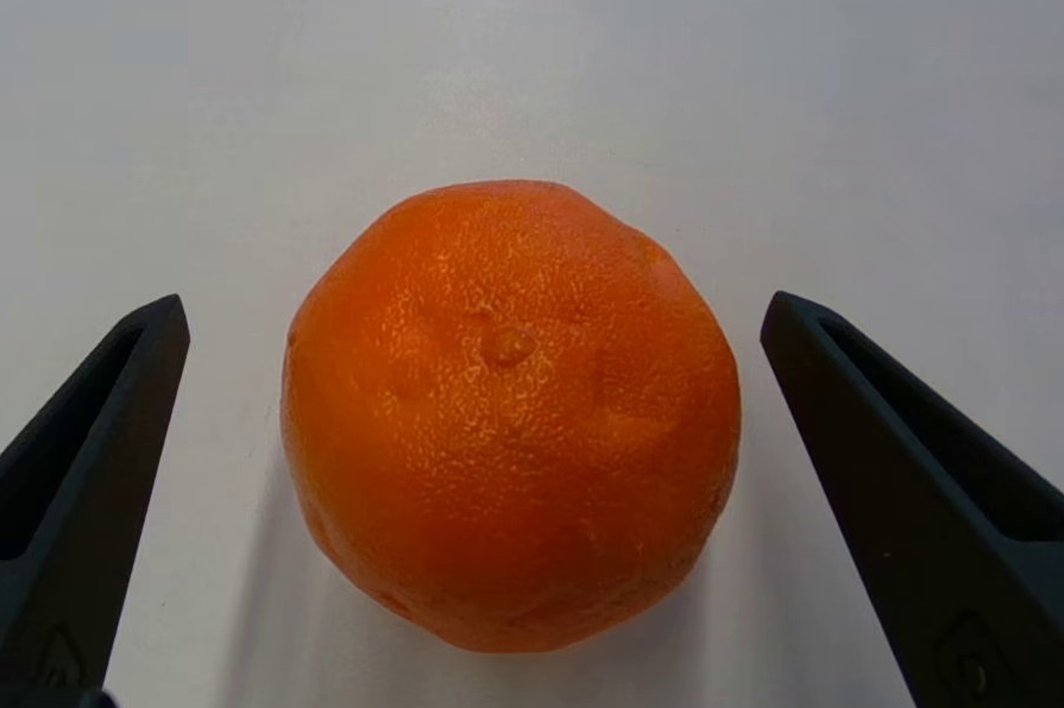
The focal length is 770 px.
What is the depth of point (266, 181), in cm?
20.3
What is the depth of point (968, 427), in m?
0.088
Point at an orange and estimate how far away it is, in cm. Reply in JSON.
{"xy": [508, 409], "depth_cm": 9.6}
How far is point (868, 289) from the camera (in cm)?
17.4
